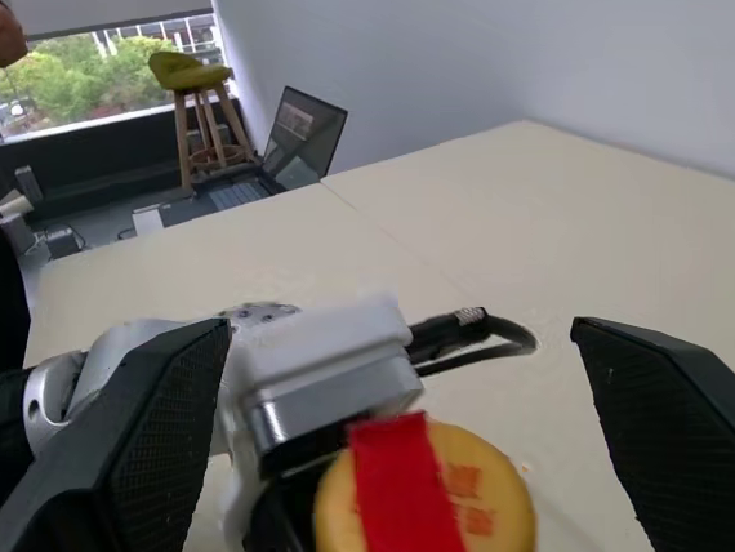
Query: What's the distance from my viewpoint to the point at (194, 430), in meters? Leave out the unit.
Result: 0.082
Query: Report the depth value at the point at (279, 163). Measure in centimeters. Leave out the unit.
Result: 114.9
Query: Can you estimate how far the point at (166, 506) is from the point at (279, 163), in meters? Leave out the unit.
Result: 1.130
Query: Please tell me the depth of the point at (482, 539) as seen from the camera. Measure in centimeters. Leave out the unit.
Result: 7.8
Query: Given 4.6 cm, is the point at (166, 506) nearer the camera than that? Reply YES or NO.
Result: NO
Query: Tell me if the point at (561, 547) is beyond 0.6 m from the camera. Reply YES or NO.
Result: NO
